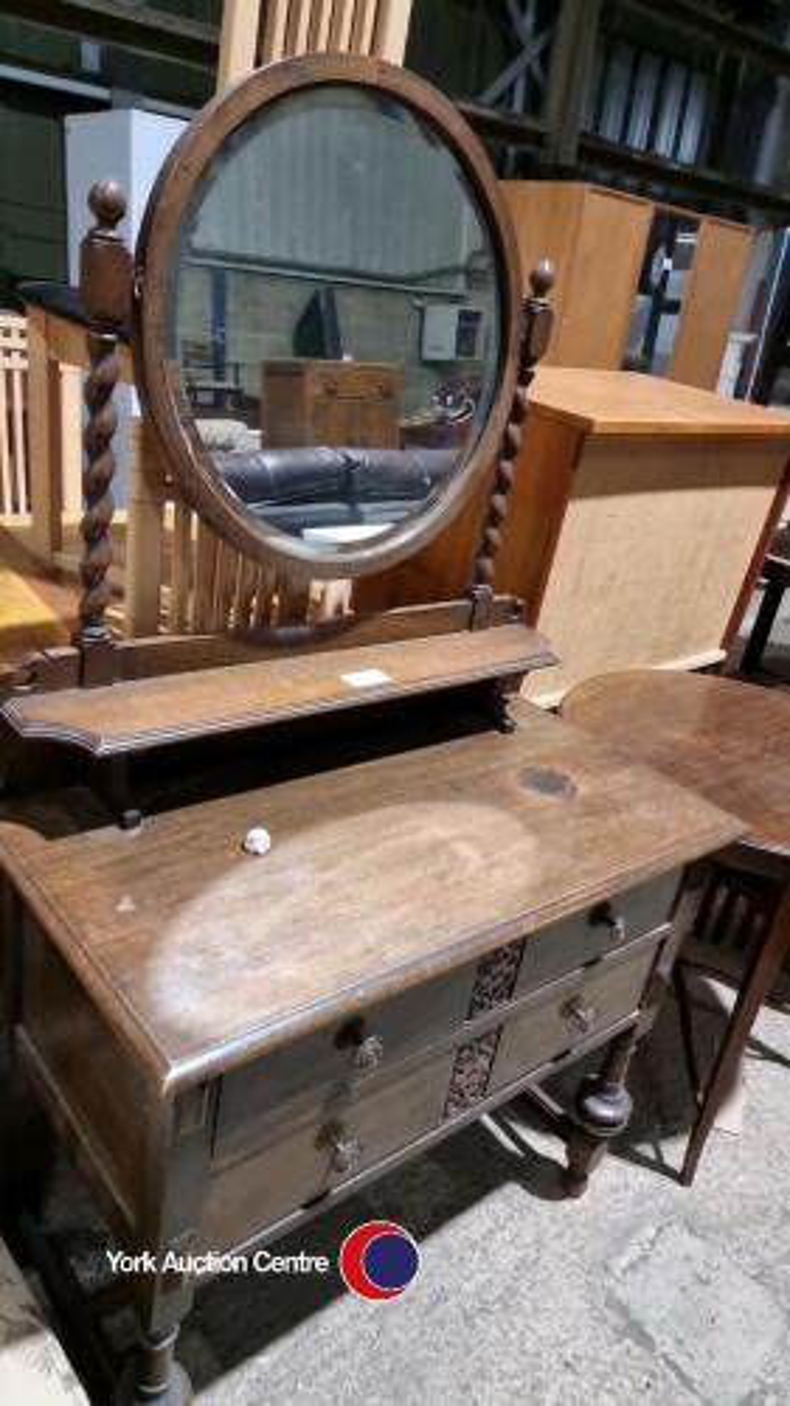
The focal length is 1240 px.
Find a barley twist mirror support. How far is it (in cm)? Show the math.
Pixel: (99, 417)
Edges: (94, 681), (105, 181)
Apparent size = √((105 - 94)² + (681 - 181)²) = 500 px
Actual size ≈ 55.9 cm
Distance = focal length · actual size / apparent size = 1240 · 55.9 / 500 = 138.6 cm
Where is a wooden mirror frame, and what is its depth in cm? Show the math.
Pixel: (161, 274)
Edges: (313, 54), (313, 577)
Apparent size = 577 - 54 = 523 px
Actual size ≈ 62.0 cm
Distance = focal length · actual size / apparent size = 1240 · 62.0 / 523 = 147.0 cm
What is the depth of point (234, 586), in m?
1.66
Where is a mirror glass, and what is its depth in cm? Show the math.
Pixel: (335, 316)
Edges: (335, 85), (335, 546)
Apparent size = 546 - 85 = 461 px
Actual size ≈ 60.4 cm
Distance = focal length · actual size / apparent size = 1240 · 60.4 / 461 = 162.5 cm
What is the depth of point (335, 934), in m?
1.42
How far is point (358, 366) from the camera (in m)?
1.68
